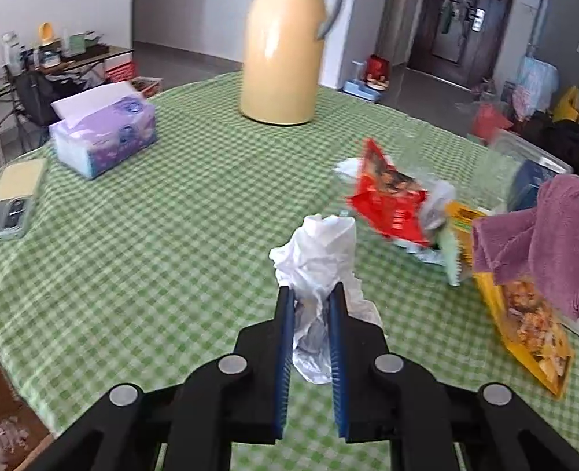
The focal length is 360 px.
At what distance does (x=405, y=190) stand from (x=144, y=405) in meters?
0.326

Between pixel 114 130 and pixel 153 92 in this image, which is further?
pixel 153 92

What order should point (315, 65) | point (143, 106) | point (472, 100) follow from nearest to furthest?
point (143, 106), point (315, 65), point (472, 100)

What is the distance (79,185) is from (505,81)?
191.21 inches

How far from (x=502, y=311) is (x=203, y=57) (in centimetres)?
380.5

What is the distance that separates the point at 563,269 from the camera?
0.146 m

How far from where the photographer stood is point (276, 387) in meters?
0.076

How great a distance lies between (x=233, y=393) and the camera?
74 millimetres

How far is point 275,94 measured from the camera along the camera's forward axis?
1.822 feet

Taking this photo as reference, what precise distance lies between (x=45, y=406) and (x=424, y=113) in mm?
3334

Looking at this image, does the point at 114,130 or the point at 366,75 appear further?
the point at 366,75

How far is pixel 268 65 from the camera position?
0.527m

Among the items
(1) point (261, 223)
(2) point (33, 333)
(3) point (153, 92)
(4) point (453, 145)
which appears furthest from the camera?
(3) point (153, 92)

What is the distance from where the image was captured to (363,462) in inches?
8.23

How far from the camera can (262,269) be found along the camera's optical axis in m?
0.338

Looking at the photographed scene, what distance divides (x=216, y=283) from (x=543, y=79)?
2731 millimetres

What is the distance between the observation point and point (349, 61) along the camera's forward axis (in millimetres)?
2796

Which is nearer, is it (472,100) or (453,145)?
(453,145)

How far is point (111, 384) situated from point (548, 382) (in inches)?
14.64

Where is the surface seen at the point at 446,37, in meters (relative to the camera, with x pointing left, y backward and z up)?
(-2.065, -3.838, 2.580)

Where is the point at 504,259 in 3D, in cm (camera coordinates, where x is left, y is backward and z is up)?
(-12.6, -18.3, -1.7)

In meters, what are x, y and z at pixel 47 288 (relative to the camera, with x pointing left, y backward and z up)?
(0.230, -0.280, -0.054)

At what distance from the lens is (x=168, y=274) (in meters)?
0.319
